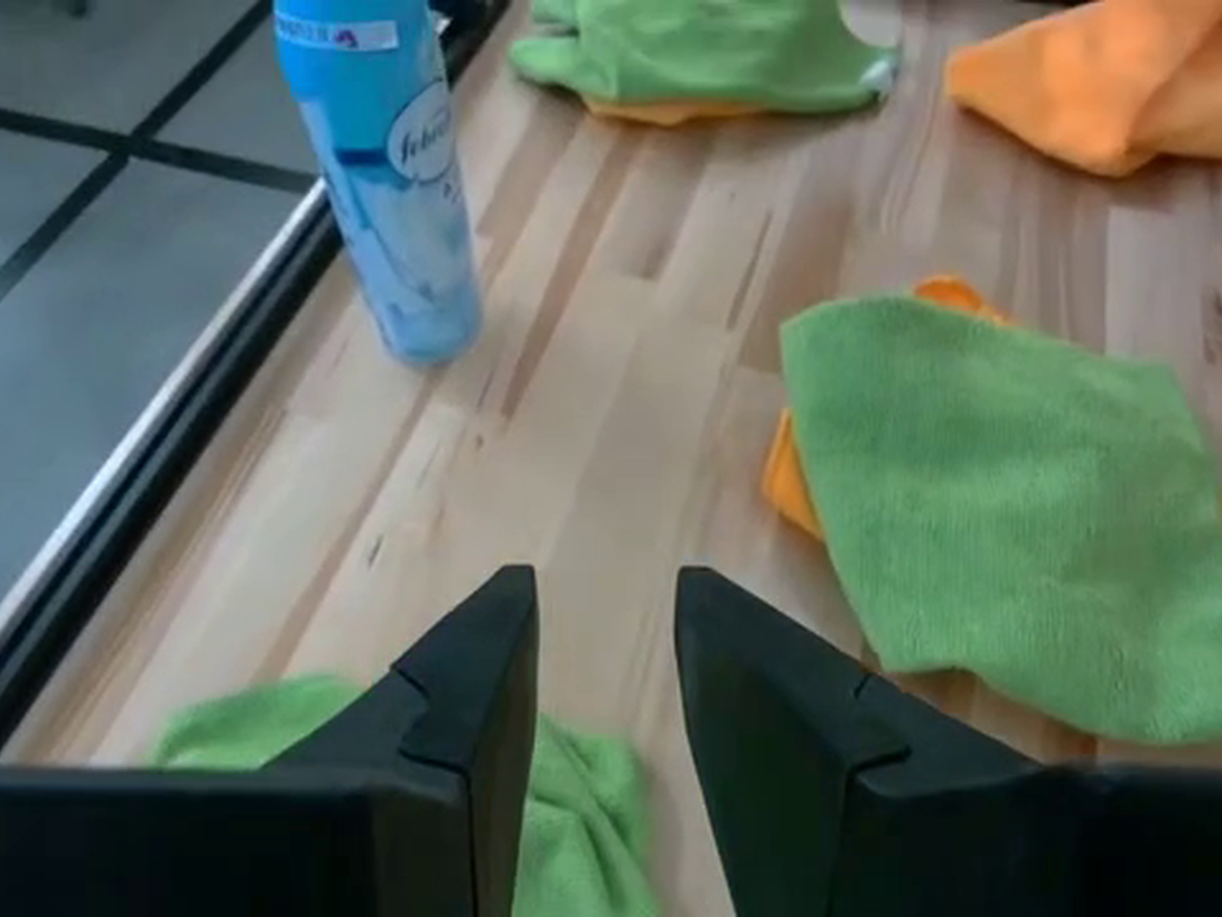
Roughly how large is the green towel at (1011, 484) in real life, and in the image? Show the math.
True size: about 17.1 cm
Endpoints: (936, 310), (1119, 736)
Apparent size = sqrt((1119 - 936)^2 + (736 - 310)^2) = 464 px
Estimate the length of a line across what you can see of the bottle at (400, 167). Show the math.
True size: about 5.5 cm
Endpoints: (328, 191), (454, 151)
Apparent size = sqrt((454 - 328)^2 + (191 - 151)^2) = 132 px
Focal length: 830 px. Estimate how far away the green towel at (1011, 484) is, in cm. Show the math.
Distance from the camera = focal length * true size / apparent size = 830 * 17.1 / 464 = 30.6 cm
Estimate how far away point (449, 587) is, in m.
0.364
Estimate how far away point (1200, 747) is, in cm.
30.5
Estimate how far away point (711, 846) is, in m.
0.300
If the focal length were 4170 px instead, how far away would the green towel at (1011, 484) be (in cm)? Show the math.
Distance from the camera = focal length * true size / apparent size = 4170 * 17.1 / 464 = 153.7 cm
